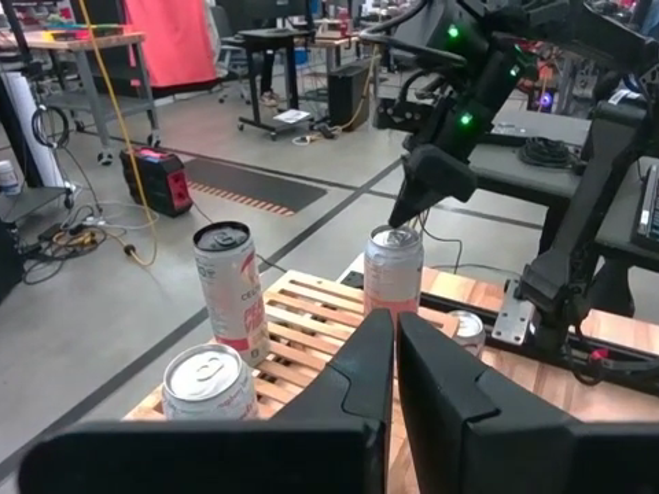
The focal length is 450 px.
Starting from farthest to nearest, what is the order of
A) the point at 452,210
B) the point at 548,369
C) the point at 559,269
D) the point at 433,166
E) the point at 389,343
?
the point at 452,210
the point at 548,369
the point at 559,269
the point at 433,166
the point at 389,343

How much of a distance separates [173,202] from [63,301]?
95.8 centimetres

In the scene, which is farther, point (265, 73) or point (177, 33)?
point (177, 33)

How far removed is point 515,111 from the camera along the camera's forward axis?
4.496 ft

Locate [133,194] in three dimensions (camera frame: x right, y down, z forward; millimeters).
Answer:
(-1407, -380, 3283)

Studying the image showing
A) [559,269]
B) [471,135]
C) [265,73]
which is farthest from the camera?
[265,73]

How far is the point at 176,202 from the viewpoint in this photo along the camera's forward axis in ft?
9.993

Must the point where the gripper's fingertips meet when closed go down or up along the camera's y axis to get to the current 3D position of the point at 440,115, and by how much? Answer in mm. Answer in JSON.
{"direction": "up", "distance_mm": 147}

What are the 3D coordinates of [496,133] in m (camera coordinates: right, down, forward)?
(0.445, -0.302, 1.163)

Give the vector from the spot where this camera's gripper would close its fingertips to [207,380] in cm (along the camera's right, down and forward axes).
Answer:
(-10.1, 7.4, 20.7)

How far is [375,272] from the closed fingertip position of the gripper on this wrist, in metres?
0.387

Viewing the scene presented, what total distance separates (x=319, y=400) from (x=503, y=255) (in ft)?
8.852

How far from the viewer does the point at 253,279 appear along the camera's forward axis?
17.29 inches

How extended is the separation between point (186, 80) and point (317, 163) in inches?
105.38

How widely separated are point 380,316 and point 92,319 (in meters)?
2.418

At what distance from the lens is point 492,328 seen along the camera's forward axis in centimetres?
75.3

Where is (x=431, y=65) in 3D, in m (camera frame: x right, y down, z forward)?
(0.091, -0.162, 0.392)

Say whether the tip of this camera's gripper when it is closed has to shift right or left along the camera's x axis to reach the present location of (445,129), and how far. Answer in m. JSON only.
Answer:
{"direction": "right", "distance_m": 0.097}

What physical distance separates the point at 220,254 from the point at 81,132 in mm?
5093

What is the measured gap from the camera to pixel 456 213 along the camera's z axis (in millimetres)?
3039

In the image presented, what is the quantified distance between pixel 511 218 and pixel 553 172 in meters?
2.082

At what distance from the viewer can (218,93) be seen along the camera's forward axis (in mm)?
5971

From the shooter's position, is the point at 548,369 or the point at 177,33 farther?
the point at 177,33

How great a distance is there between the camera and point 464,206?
312.1 cm

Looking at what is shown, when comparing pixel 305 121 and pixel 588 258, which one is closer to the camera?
pixel 588 258

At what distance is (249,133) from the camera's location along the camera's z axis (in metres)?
4.650

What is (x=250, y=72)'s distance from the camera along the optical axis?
4466 millimetres
